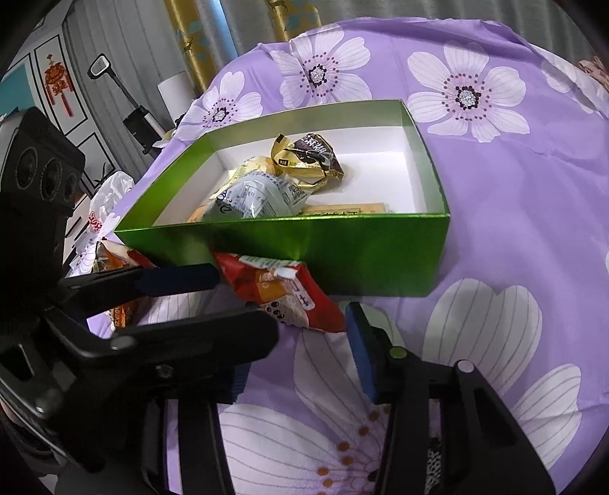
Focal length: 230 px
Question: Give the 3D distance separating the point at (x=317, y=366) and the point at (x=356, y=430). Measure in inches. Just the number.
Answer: 1.8

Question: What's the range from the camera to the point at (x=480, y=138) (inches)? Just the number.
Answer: 9.6

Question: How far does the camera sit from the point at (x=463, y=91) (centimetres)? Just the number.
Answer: 26.6

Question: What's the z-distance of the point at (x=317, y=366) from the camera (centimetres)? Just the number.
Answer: 12.5

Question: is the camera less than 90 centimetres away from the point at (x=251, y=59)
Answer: yes

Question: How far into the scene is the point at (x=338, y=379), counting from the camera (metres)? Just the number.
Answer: 0.117

